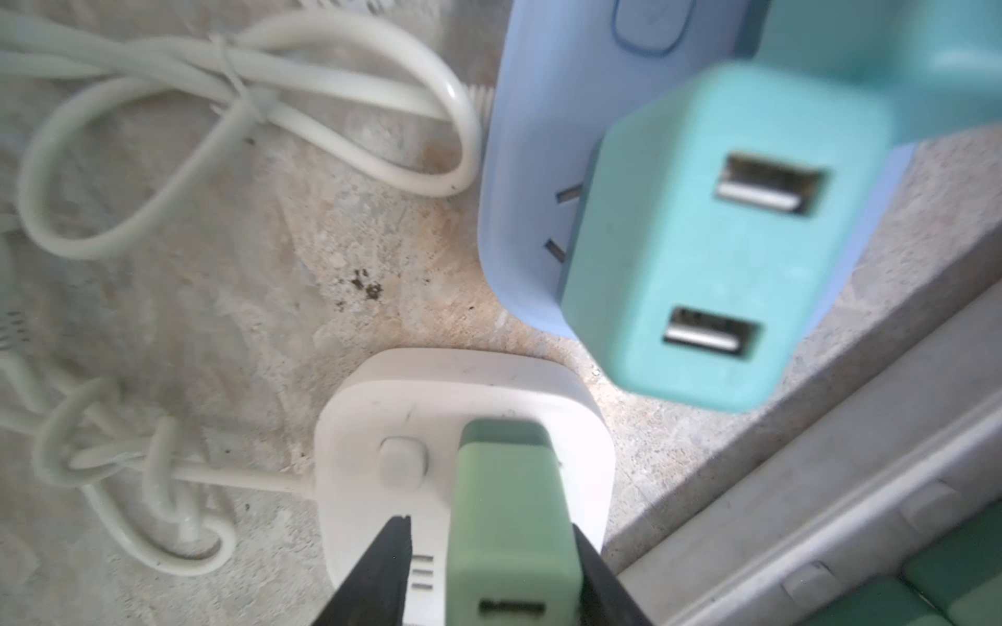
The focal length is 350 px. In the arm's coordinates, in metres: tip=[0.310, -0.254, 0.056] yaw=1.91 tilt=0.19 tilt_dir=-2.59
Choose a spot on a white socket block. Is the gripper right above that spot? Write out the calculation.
White socket block: pixel (379, 413)
Where the gripper would land: (485, 431)
Gap right in the picture ~ -0.031 m
Gap up in the picture ~ 0.025 m
Picture right, in the arm's axes = (cos(yaw), sin(yaw)) = (cos(1.91), sin(1.91)) = (-0.333, 0.943)
Picture up, in the arm's axes = (-sin(yaw), cos(yaw)) = (-0.943, -0.333)
Move = gap right * picture right + gap up * picture up = -0.031 * (-0.333, 0.943) + 0.025 * (-0.943, -0.333) = (-0.013, -0.038) m
New position = tip + move = (0.310, -0.254) + (-0.013, -0.038) = (0.297, -0.292) m
Distance to move = sqrt((-0.013)**2 + (-0.038)**2) = 0.040 m
Lined up (within 0.02 m)? 0.040 >= 0.02, so no
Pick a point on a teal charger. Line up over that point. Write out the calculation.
Teal charger: pixel (731, 243)
Where the gripper would land: (485, 431)
Gap right in the picture ~ 0.033 m
Gap up in the picture ~ 0.073 m
Picture right, in the arm's axes = (cos(yaw), sin(yaw)) = (cos(1.91), sin(1.91)) = (-0.333, 0.943)
Picture up, in the arm's axes = (-sin(yaw), cos(yaw)) = (-0.943, -0.333)
Move = gap right * picture right + gap up * picture up = 0.033 * (-0.333, 0.943) + 0.073 * (-0.943, -0.333) = (-0.080, 0.007) m
New position = tip + move = (0.310, -0.254) + (-0.080, 0.007) = (0.230, -0.247) m
Distance to move = sqrt((-0.080)**2 + 0.007**2) = 0.080 m
Lined up to begin with (within 0.02 m)? 0.080 >= 0.02, so no
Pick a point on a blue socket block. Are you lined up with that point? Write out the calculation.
Blue socket block: pixel (531, 163)
Where the gripper would land: (485, 431)
Gap right in the picture ~ 0.012 m
Gap up in the picture ~ 0.088 m
Picture right, in the arm's axes = (cos(yaw), sin(yaw)) = (cos(1.91), sin(1.91)) = (-0.333, 0.943)
Picture up, in the arm's axes = (-sin(yaw), cos(yaw)) = (-0.943, -0.333)
Move = gap right * picture right + gap up * picture up = 0.012 * (-0.333, 0.943) + 0.088 * (-0.943, -0.333) = (-0.087, -0.018) m
New position = tip + move = (0.310, -0.254) + (-0.087, -0.018) = (0.223, -0.272) m
Distance to move = sqrt((-0.087)**2 + (-0.018)**2) = 0.089 m
Lined up (within 0.02 m)? 0.089 >= 0.02, so no
